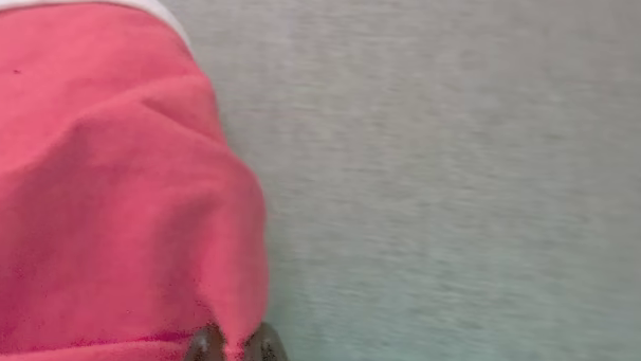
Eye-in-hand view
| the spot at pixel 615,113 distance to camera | 176 millimeters |
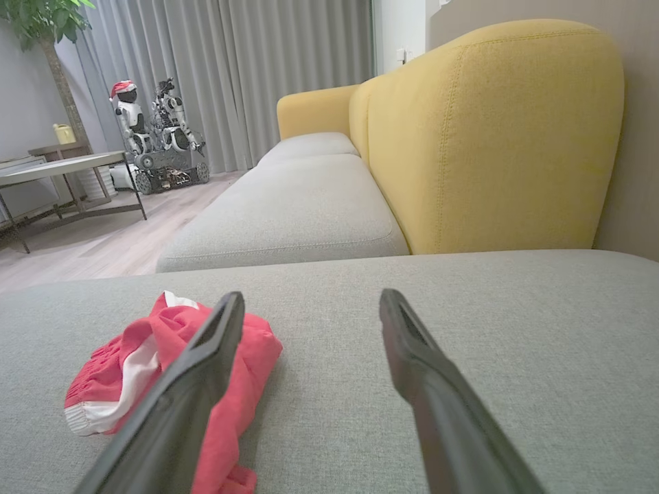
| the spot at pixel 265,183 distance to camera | 1124 millimeters |
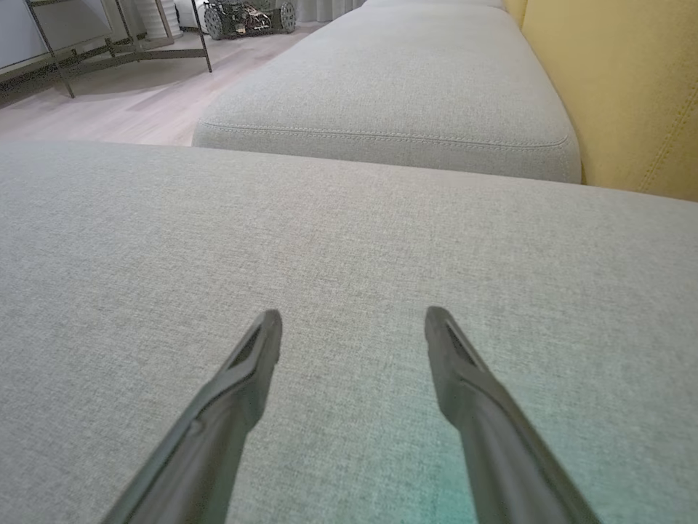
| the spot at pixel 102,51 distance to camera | 2482 millimeters |
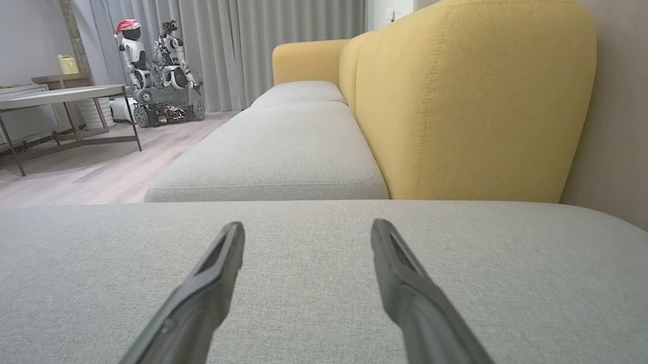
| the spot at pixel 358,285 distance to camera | 294 millimeters |
